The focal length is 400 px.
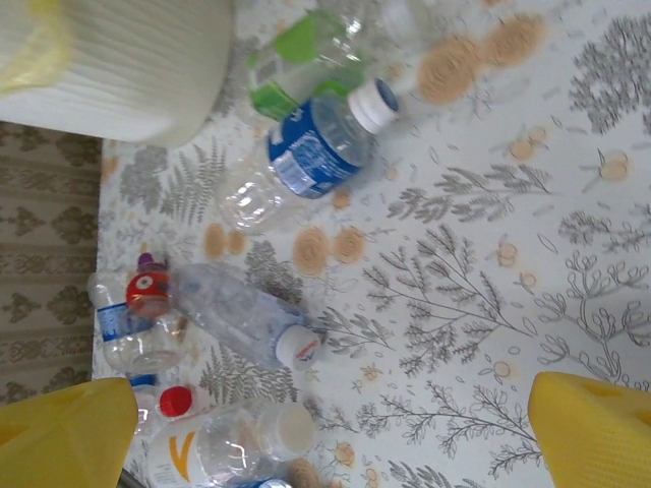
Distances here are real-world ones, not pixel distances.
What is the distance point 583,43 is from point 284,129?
7.19 inches

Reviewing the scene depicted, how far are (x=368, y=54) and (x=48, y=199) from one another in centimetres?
64.2

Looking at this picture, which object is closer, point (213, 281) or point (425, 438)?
point (425, 438)

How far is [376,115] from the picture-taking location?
9.97 inches

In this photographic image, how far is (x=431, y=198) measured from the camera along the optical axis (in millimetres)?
268

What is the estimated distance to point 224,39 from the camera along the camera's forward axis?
0.42m

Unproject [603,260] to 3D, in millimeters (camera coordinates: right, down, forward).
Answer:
(142, 9, 202)

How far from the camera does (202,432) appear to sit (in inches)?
12.89

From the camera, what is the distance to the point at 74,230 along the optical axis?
0.70 m

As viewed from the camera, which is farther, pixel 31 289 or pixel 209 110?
pixel 31 289

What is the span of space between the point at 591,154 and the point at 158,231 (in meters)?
0.49

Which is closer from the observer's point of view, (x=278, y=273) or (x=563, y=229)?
(x=563, y=229)

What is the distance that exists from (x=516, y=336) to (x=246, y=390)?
263mm

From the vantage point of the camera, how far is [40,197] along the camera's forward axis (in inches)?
26.33

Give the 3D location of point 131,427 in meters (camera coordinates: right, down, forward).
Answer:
(-0.047, 0.044, 0.093)

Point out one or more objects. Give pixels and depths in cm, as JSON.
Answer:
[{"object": "blue-labelled bottle", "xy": [315, 147], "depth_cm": 26.1}]

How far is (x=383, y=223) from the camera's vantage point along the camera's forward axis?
0.29 metres

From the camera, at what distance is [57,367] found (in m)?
0.67
